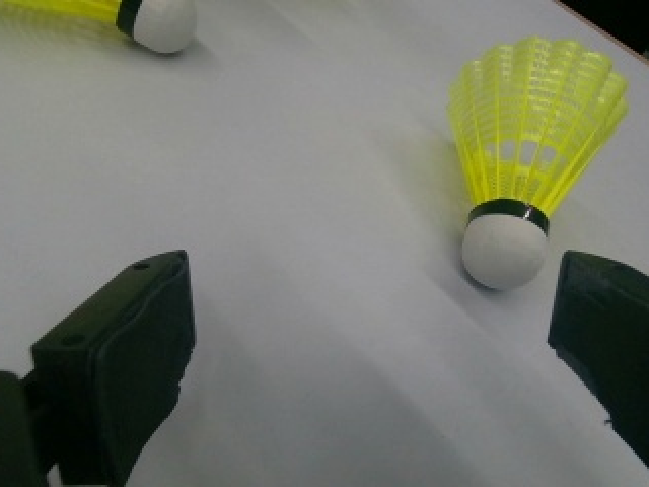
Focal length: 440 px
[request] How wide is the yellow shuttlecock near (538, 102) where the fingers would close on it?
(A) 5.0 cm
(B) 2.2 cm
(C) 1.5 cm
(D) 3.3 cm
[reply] A
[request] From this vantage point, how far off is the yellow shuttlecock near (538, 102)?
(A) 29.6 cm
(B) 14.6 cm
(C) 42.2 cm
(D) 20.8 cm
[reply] B
